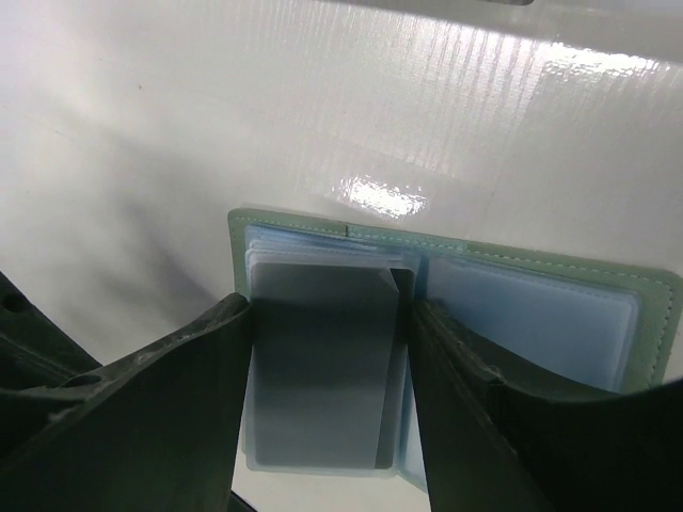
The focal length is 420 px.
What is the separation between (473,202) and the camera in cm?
13.5

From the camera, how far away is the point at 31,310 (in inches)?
5.97

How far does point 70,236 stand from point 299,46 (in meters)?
0.207

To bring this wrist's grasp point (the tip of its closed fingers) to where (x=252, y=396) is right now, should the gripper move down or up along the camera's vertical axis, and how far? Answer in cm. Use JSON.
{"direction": "down", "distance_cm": 3.5}

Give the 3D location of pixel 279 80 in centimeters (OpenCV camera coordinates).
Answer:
(-2.3, -6.6, 16.0)

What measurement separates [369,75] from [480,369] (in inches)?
4.07

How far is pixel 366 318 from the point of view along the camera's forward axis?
0.144m

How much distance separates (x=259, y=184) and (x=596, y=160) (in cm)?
12.2

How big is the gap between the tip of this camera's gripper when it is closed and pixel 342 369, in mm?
23

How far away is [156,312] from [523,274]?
0.652 ft

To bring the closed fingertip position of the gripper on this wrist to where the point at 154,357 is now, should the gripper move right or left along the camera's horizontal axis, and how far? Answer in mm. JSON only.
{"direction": "left", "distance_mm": 35}

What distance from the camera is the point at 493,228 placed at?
0.438ft

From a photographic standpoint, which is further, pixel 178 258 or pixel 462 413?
pixel 178 258

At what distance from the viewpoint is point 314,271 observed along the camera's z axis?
143 millimetres

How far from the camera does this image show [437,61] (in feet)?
0.423

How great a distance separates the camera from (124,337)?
268mm

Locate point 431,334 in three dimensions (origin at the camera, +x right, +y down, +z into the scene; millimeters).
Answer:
(25, 22, 112)

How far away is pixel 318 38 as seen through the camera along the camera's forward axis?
0.147m

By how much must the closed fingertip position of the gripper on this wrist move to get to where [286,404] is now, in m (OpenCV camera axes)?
(-0.017, 0.038, 0.007)

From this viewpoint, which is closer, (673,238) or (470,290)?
(673,238)

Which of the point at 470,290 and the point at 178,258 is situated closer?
the point at 470,290

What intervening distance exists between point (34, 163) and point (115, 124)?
0.097m

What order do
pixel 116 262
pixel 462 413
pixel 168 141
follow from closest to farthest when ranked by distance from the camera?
pixel 462 413 < pixel 168 141 < pixel 116 262

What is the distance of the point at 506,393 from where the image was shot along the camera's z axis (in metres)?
0.065

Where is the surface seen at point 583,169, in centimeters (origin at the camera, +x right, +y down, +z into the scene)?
(6.9, -2.4, 11.7)

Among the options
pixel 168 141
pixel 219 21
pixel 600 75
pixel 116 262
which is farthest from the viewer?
pixel 116 262

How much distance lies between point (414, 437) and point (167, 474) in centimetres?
11.8
